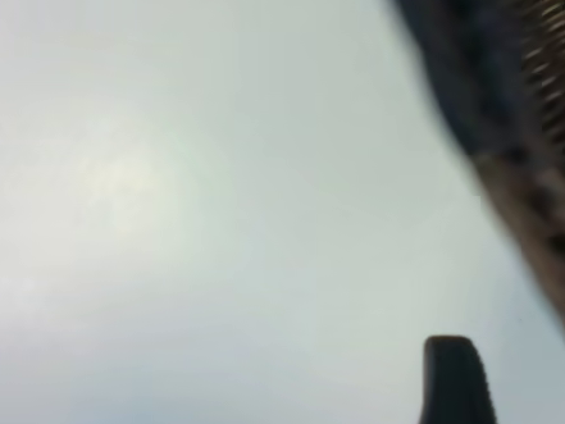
How far away from the viewer does point (206, 155) sit?
25.5 cm
How far away from the viewer does point (168, 67) sit?
23.8 cm
How far away from the viewer does point (468, 209) sit?
28.1 cm
How far away from the viewer does point (112, 68) sit?
23.7 cm
How far away from the viewer does point (292, 188) sit?
26.4 cm
How far away from the viewer does point (55, 227) sit?
26.2 cm
Give me the range from the camera to point (300, 288).
28.7 cm
What is the Euclidean distance between point (206, 155) and point (168, 67)?
3.7 cm
